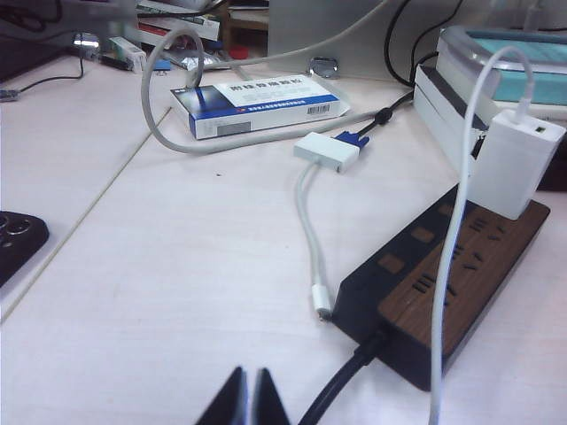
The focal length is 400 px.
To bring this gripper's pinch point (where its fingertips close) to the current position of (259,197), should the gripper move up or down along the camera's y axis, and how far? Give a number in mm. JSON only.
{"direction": "up", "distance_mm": 52}

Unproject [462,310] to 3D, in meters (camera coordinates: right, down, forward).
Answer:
(0.098, 0.055, 0.231)

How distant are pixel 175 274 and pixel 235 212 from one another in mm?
81

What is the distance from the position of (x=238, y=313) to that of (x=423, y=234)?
139 millimetres

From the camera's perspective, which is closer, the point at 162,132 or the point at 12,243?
the point at 12,243

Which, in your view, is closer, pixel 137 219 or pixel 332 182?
pixel 137 219

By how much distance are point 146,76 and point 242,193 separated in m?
0.133

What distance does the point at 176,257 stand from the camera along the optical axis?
294mm

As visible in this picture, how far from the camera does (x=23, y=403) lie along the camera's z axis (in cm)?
20.4

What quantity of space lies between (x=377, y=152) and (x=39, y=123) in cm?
37.2

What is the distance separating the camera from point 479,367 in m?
0.239

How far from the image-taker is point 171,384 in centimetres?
21.8

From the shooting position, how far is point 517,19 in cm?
55.1

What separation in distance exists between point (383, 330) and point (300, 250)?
10.1 cm

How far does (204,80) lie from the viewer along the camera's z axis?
22.96 inches

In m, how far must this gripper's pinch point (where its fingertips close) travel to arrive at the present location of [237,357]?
0.147

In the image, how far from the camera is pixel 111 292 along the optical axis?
26.4 cm

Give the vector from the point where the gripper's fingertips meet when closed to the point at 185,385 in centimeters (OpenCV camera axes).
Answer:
(-4.8, 5.5, 12.3)

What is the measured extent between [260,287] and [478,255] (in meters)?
0.148

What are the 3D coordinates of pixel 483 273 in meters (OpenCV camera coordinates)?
(0.122, 0.038, 0.257)

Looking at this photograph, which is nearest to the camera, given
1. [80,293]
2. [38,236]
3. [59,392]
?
[59,392]

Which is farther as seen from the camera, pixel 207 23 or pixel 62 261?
pixel 207 23

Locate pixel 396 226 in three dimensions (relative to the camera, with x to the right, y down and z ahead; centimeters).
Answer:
(8.9, 1.1, 34.0)

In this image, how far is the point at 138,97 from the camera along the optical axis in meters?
0.516

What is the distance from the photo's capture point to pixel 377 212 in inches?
13.91

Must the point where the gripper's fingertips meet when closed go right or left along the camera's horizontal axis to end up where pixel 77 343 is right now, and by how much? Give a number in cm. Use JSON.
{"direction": "left", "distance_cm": 11.4}

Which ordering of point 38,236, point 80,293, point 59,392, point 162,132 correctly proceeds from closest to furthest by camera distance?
point 59,392
point 80,293
point 38,236
point 162,132
